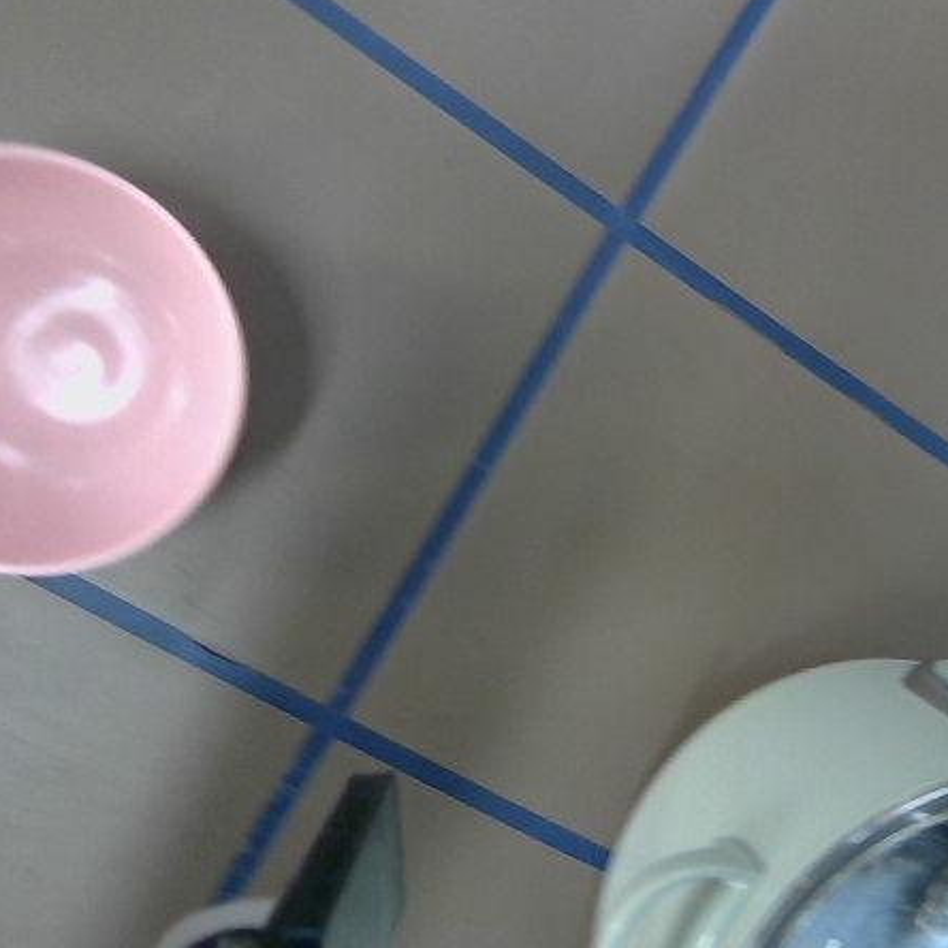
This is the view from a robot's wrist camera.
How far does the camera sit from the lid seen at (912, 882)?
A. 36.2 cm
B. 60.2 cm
A. 36.2 cm
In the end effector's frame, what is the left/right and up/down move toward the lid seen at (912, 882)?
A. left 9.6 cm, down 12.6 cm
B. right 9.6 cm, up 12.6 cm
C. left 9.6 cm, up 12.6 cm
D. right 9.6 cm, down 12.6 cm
D. right 9.6 cm, down 12.6 cm
